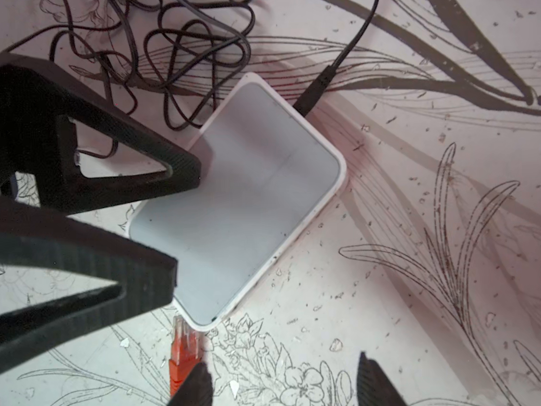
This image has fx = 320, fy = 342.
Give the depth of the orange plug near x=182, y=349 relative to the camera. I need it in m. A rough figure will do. 0.17 m.
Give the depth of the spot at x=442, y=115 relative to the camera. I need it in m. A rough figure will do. 0.15 m.
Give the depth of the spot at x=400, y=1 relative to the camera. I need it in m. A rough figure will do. 0.16 m.
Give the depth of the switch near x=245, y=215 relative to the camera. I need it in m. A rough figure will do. 0.16 m.
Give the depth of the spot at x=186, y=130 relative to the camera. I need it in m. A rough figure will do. 0.19 m.
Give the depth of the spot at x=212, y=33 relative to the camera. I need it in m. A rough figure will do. 0.19 m.
